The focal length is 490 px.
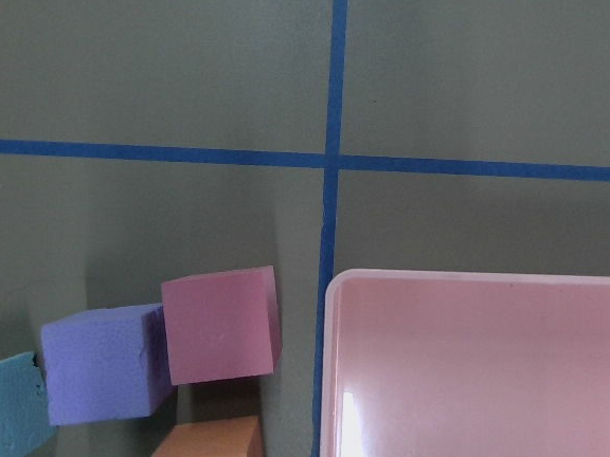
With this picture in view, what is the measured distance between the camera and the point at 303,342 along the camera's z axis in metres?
0.341

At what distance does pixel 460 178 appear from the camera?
340 mm

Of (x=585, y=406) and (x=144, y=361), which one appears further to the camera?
(x=585, y=406)

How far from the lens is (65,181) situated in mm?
345

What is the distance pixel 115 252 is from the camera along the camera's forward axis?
1.129 ft

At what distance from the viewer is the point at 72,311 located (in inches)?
13.57

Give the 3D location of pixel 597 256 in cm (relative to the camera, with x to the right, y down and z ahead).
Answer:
(20.6, 2.0, 33.7)

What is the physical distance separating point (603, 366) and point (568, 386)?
2.8cm

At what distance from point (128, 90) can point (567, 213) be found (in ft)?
1.046

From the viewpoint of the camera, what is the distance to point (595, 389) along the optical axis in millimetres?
334

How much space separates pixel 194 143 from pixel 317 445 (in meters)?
0.229

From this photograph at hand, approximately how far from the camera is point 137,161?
0.344 m

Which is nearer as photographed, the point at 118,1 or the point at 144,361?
the point at 144,361

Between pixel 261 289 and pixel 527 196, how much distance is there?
0.651ft

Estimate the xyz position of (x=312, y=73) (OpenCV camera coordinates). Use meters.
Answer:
(0.006, -0.109, 0.342)

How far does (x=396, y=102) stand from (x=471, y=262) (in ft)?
0.409

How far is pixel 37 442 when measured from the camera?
32.0cm

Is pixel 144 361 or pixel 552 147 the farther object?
pixel 552 147

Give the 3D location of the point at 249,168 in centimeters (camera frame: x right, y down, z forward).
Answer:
(-3.9, -4.2, 34.3)

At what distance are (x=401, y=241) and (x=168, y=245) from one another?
0.534ft

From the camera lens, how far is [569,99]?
33.8 centimetres
